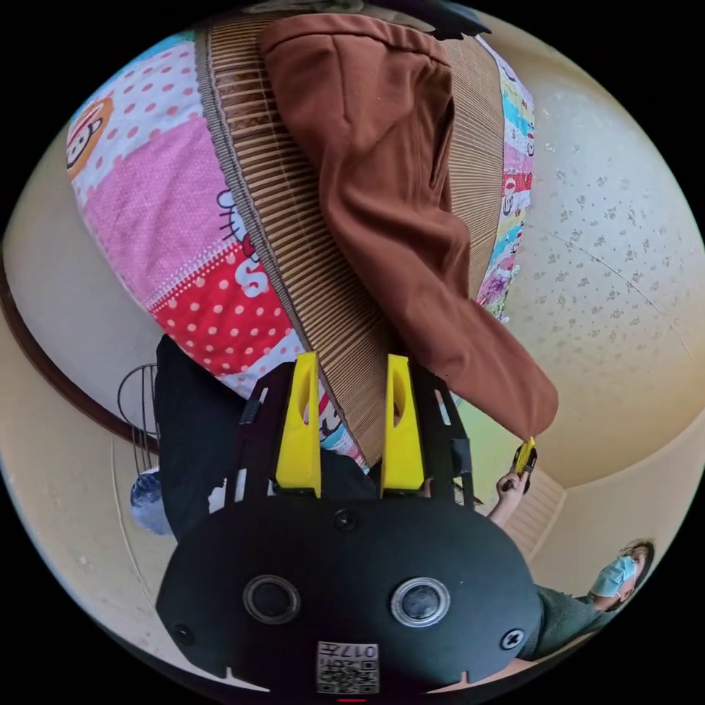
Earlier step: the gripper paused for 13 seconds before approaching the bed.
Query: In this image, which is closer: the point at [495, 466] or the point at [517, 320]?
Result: point at [517, 320]
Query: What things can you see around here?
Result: I can see brown trousers on a bed with a slatted mat and colorful bedding, a black gripper with yellow fingers, and a person in a face mask.
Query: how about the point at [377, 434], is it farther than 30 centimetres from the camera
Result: Yes.
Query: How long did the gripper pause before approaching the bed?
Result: It paused for 13 seconds.
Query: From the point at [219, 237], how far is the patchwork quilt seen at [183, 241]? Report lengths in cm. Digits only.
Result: 2.7
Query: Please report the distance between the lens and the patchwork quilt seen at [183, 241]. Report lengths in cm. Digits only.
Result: 9.9
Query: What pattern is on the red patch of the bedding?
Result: Light polka dots
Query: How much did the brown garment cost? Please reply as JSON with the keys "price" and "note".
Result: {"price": null, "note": "The cost can't be told from a photo."}
